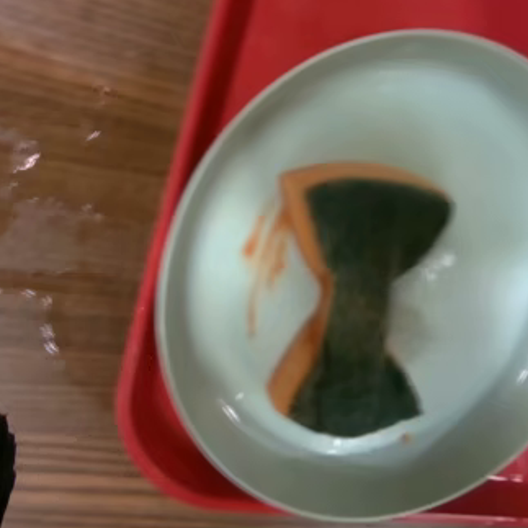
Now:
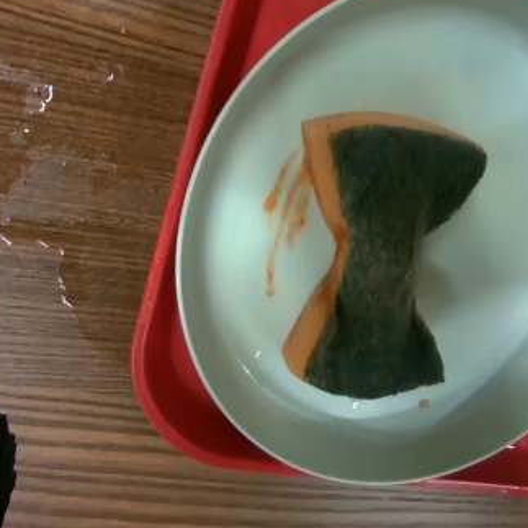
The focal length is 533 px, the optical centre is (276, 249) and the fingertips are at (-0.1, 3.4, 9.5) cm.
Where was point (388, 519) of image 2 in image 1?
out of view
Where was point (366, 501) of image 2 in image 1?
out of view
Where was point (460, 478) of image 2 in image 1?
[444, 511]
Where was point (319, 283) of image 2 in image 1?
[303, 325]
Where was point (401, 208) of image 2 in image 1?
[374, 256]
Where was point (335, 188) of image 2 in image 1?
[314, 237]
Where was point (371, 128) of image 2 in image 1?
[344, 181]
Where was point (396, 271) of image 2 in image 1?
[373, 315]
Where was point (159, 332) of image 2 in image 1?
[142, 375]
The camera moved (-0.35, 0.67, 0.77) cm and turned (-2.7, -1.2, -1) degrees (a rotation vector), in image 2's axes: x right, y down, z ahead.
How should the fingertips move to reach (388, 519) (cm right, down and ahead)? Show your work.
Match in image 1: out of view, so can't triangulate
Depth by eye ≈ 24.3 cm
Right of the camera = (x − centre x) × depth ÷ focal length = (388 − 276) × 24.3 ÷ 533 = 5.1 cm
Down from the camera = (y − centre y) × depth ÷ focal length = (519 − 249) × 24.3 ÷ 533 = 12.3 cm
Offset = (right, down, depth) − fingertips = (5.1, 12.3, 24.3) − (-0.1, 3.4, 9.5) = (5.2, 8.9, 14.8) cm
Between the fingers? no
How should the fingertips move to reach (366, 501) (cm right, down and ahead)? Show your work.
Match in image 1: out of view, so can't triangulate
Depth by eye ≈ 23.7 cm
Right of the camera = (x − centre x) × depth ÷ focal length = (366 − 276) × 23.7 ÷ 533 = 4.0 cm
Down from the camera = (y − centre y) × depth ÷ focal length = (501 − 249) × 23.7 ÷ 533 = 11.2 cm
Offset = (right, down, depth) − fingertips = (4.0, 11.2, 23.7) − (-0.1, 3.4, 9.5) = (4.1, 7.8, 14.2) cm
Between the fingers? no
